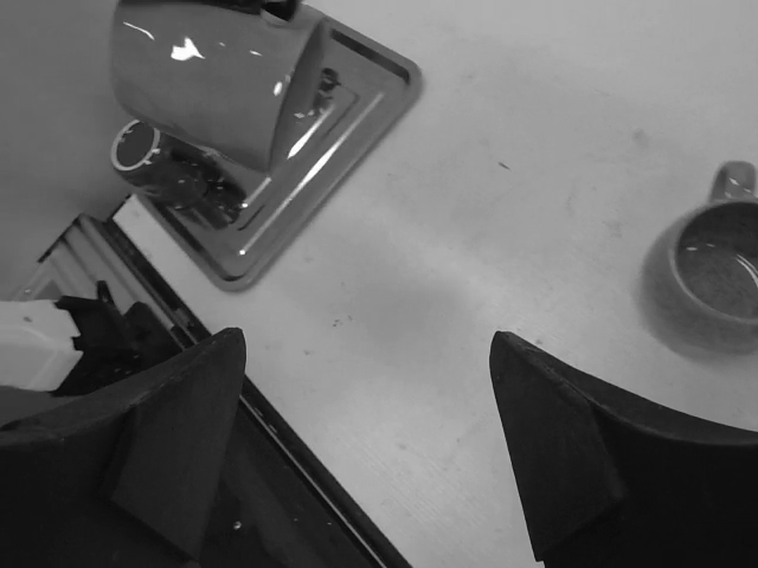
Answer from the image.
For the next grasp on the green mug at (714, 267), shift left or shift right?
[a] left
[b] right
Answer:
[b] right
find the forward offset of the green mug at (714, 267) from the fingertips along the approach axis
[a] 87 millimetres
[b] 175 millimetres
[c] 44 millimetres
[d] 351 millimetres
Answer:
[b] 175 millimetres
